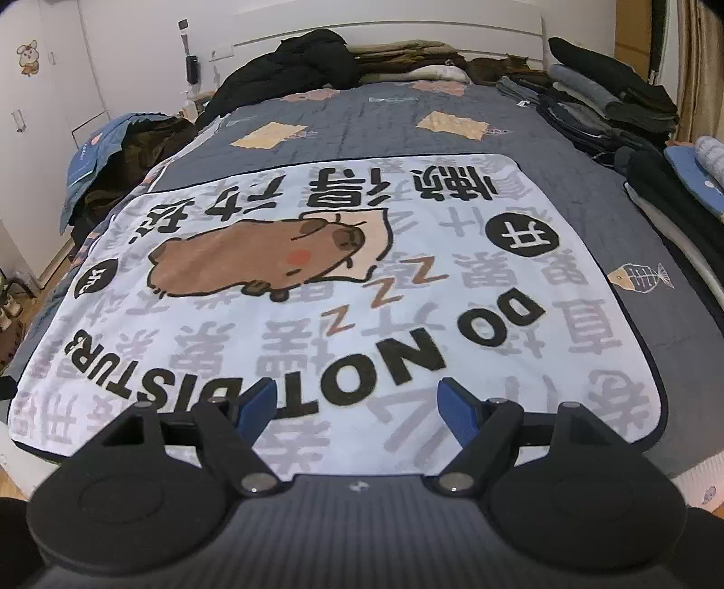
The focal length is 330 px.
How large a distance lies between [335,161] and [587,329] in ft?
1.80

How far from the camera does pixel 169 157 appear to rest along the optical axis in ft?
3.16

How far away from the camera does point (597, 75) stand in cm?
53.5

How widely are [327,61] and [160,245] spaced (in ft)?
3.82

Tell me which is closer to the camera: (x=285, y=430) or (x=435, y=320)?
(x=285, y=430)

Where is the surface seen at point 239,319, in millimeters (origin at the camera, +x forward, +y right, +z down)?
(370, -136, 20)

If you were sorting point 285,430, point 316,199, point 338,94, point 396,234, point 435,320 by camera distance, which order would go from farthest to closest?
point 338,94, point 316,199, point 396,234, point 435,320, point 285,430

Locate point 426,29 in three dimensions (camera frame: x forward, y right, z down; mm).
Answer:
(1283, 353, -1402)

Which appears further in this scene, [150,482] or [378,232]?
[378,232]

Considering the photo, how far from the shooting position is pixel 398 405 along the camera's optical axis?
27.5 cm

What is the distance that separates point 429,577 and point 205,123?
177.6 centimetres

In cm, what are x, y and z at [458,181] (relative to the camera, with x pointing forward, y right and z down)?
(55.9, 18.1, -21.7)

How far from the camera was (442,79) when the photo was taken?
125.2 centimetres

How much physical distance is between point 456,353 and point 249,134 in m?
0.93

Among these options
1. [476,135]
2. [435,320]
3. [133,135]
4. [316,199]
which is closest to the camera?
[435,320]

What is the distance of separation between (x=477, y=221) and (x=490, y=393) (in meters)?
0.29

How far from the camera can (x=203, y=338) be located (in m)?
0.36

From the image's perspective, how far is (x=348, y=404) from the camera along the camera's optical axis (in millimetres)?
287

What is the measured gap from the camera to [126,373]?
0.33m

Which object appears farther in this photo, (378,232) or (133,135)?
(133,135)

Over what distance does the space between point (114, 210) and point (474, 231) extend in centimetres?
83.2

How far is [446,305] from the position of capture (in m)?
0.35

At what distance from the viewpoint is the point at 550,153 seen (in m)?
0.67
